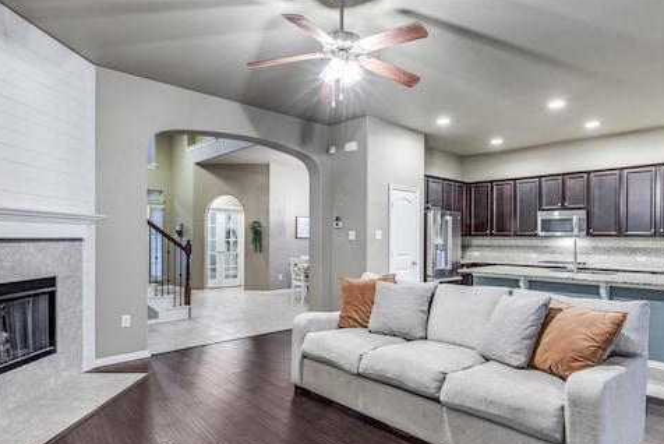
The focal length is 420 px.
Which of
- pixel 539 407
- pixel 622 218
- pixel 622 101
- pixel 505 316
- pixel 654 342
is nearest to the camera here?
pixel 539 407

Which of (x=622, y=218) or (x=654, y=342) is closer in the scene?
(x=654, y=342)

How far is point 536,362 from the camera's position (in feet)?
8.11

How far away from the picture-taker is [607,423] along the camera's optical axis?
1.92 meters

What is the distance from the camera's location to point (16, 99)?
3.45m

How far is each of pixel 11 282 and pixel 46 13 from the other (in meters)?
2.07

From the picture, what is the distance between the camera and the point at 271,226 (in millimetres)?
10043

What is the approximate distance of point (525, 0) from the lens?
2.92 m

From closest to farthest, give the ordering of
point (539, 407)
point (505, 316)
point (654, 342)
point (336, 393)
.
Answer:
point (539, 407)
point (505, 316)
point (336, 393)
point (654, 342)

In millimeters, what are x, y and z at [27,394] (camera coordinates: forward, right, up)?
(3384, -2362, -1340)

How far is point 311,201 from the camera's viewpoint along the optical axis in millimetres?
6480

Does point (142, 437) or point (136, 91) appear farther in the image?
point (136, 91)

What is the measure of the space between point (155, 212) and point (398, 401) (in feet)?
31.4

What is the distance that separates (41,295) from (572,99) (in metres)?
5.84

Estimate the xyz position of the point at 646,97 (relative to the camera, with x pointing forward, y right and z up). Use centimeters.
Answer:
(478, 366, 145)

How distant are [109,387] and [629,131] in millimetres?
7505

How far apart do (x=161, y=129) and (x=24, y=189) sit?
155cm

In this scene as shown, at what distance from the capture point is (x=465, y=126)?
6205 millimetres

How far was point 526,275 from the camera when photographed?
15.4 ft

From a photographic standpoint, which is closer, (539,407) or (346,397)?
(539,407)

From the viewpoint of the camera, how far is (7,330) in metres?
3.32

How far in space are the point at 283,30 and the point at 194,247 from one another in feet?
25.2

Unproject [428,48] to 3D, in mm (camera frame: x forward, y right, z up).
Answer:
(3683, 854, 1520)
